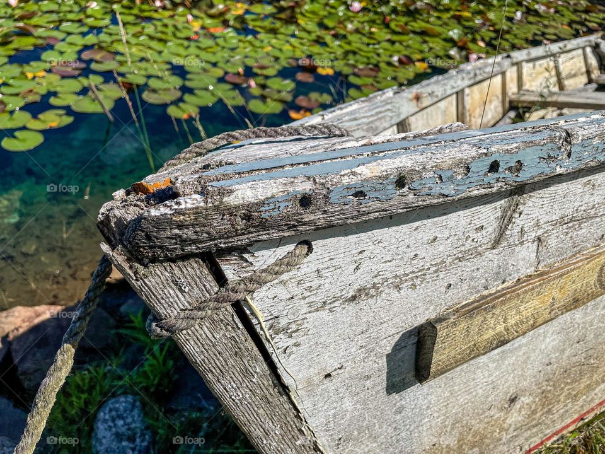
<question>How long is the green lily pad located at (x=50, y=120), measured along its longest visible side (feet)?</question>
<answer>0.5 ft</answer>
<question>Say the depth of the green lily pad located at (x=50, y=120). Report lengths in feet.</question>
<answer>6.6 ft</answer>
